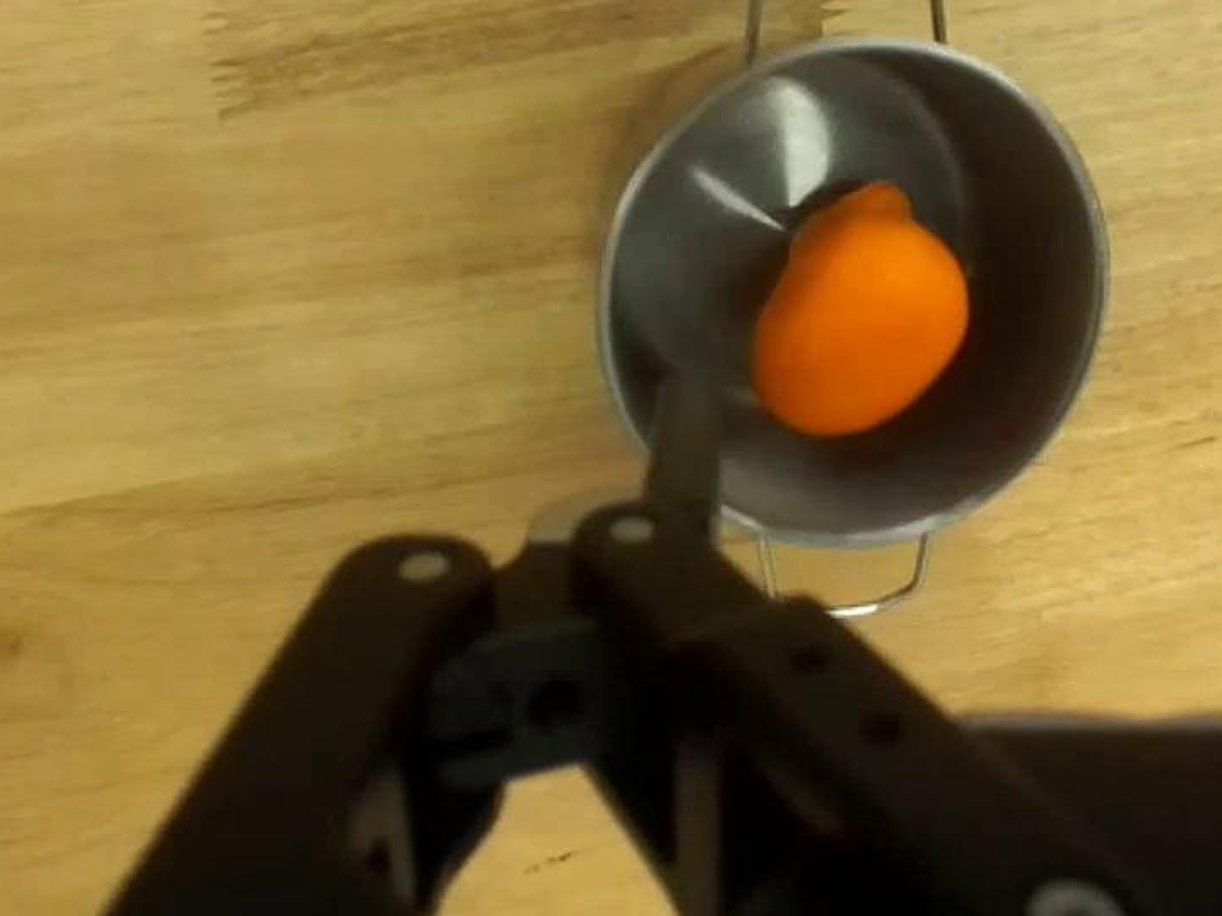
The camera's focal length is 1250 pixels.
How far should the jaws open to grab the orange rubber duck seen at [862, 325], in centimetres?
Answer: 5.1
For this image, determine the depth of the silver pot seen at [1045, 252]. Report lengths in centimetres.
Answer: 25.7
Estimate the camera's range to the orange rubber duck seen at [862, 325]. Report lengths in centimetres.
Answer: 25.6
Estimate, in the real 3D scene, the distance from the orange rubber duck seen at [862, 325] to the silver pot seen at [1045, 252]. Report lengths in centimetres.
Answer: 4.1
